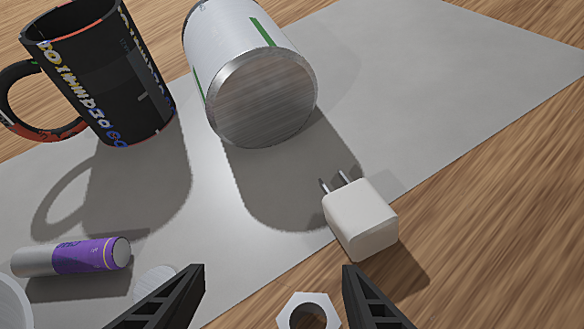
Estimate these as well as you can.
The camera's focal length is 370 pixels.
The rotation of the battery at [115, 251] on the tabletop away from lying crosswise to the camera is 1°.
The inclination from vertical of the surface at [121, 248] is 0°.
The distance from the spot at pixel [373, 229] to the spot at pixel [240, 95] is 11.0 cm.
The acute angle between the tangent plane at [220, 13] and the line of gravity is 86°.
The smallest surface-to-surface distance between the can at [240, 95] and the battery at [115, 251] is 8.2 cm.
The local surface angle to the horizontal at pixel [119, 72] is 89°.
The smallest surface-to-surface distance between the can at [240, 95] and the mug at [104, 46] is 2.5 cm.
